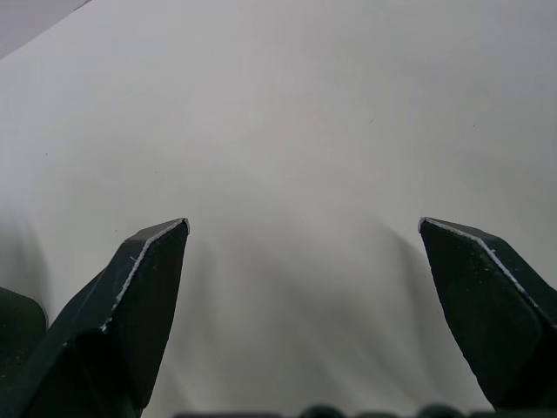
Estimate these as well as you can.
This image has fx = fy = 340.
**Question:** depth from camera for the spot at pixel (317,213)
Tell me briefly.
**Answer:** The estimated depth of the spot at pixel (317,213) from the camera is 133 mm.

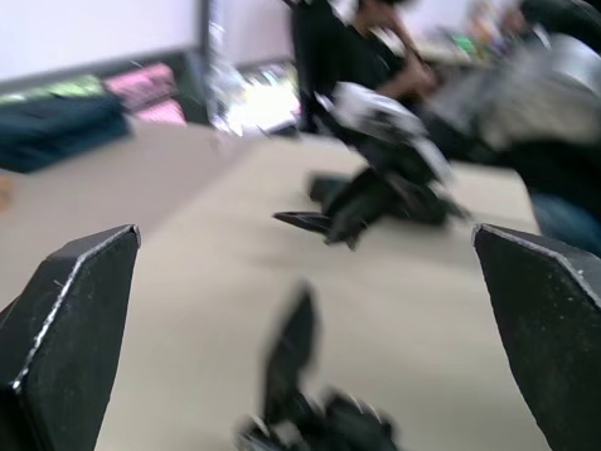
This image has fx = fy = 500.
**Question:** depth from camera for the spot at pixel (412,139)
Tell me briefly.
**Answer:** The estimated depth of the spot at pixel (412,139) from the camera is 389 mm.

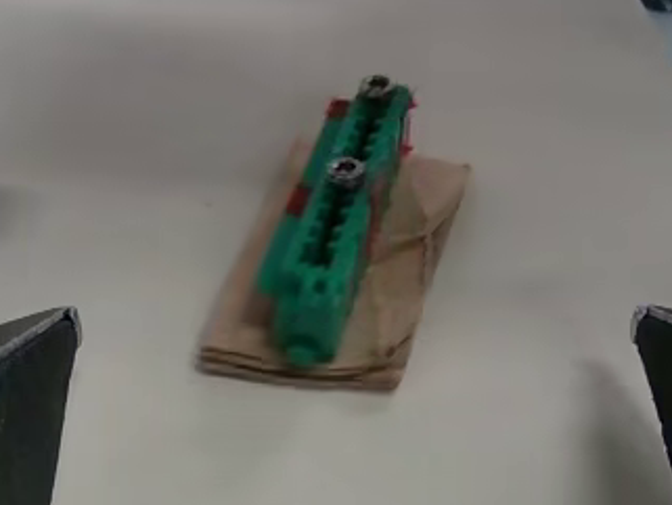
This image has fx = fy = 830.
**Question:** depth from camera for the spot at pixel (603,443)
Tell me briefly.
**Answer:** The estimated depth of the spot at pixel (603,443) from the camera is 103 mm.

